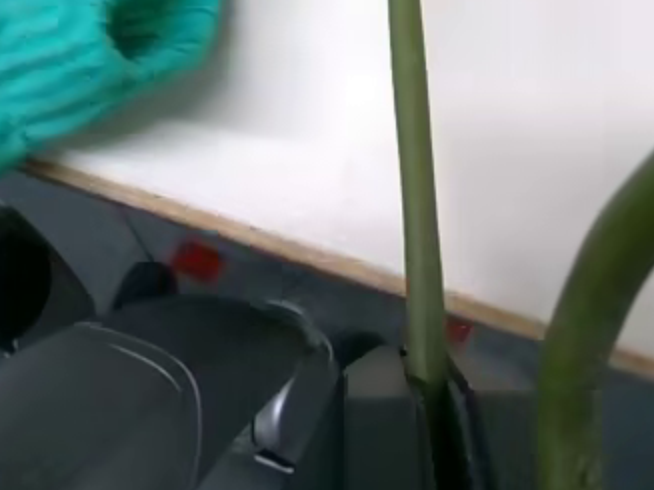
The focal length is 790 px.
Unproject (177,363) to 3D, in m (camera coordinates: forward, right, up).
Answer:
(0.349, -0.067, -0.053)

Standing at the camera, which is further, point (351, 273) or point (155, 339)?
point (155, 339)

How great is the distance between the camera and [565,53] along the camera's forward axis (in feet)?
0.452

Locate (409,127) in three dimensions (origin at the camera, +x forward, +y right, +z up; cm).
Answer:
(9.3, 1.0, 1.4)

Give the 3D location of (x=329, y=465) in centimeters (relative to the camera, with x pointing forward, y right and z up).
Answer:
(6.9, 0.0, -1.9)

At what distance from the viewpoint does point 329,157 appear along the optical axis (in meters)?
0.150

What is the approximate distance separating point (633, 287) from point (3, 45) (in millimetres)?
121

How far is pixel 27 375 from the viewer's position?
0.309m

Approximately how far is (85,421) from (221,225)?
6.74 inches

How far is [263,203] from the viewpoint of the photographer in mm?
154

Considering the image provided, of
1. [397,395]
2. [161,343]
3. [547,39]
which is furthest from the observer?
[161,343]

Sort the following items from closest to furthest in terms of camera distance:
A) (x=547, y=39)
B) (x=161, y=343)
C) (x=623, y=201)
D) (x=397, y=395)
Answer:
(x=623, y=201)
(x=397, y=395)
(x=547, y=39)
(x=161, y=343)

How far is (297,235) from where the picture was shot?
0.504 feet

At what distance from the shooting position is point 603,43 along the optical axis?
136 millimetres

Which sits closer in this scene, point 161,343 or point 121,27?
point 121,27

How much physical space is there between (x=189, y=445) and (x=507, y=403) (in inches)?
11.19

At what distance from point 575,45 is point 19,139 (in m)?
0.100

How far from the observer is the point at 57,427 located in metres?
0.288

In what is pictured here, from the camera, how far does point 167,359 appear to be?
348 millimetres

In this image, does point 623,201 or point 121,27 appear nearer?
point 623,201

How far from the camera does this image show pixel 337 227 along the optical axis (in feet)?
0.498
